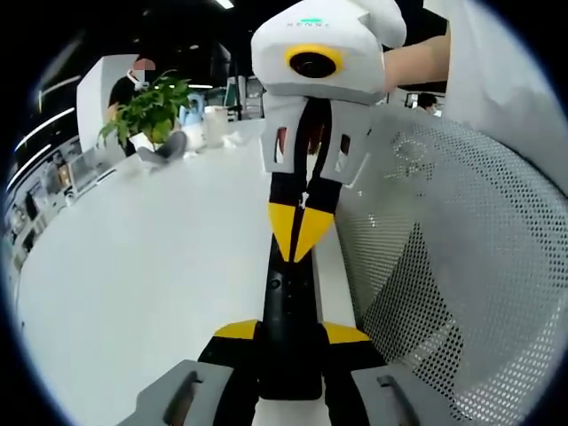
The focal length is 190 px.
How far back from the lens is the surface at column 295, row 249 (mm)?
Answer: ~143 millimetres
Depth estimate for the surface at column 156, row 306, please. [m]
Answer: ~0.128 metres
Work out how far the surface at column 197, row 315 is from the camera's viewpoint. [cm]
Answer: ~12.8 centimetres
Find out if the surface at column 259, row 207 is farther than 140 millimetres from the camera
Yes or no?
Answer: Yes
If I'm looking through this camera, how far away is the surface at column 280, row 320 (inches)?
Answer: ~4.4 inches
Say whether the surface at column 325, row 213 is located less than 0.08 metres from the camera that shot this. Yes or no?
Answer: No
